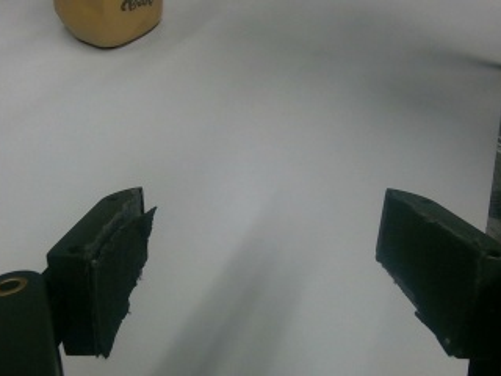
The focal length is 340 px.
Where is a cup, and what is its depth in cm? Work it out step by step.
Location: (110, 18)
Edges: (63, 24), (157, 24)
Size in the image = 157 - 63 = 94 px
Physical size ~ 7.1 cm
Distance = focal length * physical size / size in the image = 340 * 7.1 / 94 = 25.7 cm
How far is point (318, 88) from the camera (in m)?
0.272
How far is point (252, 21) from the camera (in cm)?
31.5
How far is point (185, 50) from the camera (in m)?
0.277
